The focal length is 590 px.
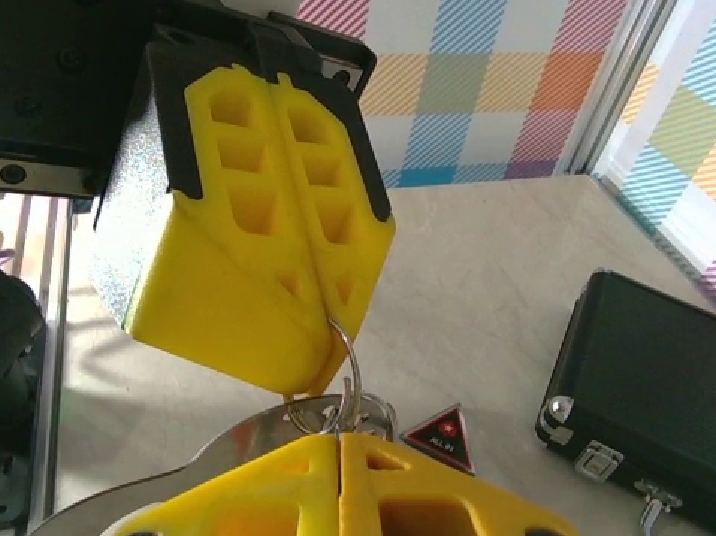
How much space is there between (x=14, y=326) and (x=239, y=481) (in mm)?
398

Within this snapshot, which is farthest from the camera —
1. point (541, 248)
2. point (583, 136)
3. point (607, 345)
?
point (583, 136)

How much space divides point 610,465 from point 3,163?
491 mm

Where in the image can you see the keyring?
[350,356]

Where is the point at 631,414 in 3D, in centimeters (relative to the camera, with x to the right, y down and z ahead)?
(22.2, 11.9, 49.0)

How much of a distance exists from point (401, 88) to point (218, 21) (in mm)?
647

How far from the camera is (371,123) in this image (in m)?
0.773

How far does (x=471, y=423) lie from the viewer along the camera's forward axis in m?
0.539

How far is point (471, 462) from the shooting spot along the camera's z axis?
511mm

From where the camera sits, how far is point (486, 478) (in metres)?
0.503

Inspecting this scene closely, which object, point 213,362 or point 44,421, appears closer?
point 213,362

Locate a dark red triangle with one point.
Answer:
[441,436]

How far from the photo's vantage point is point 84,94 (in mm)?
129

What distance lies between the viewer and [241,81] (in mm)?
118

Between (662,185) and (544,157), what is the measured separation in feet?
0.591

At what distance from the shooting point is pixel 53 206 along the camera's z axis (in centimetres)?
66.6

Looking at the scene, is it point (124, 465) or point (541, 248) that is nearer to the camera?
point (124, 465)

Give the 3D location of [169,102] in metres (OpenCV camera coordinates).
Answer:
(-0.035, -0.031, 0.105)

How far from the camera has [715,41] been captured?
2.296 ft
